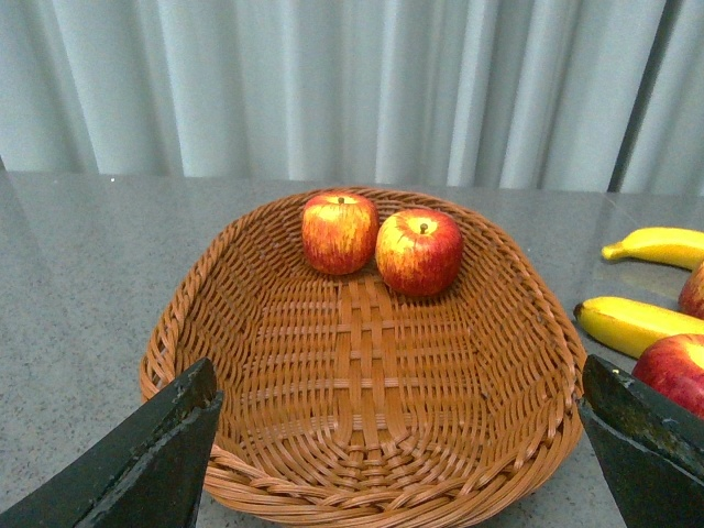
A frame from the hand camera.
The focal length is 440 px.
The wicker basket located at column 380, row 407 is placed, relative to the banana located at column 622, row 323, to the left in this shot.
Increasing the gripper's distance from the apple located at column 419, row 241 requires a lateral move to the left.
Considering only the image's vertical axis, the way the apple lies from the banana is up.
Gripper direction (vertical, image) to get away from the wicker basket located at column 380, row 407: up.
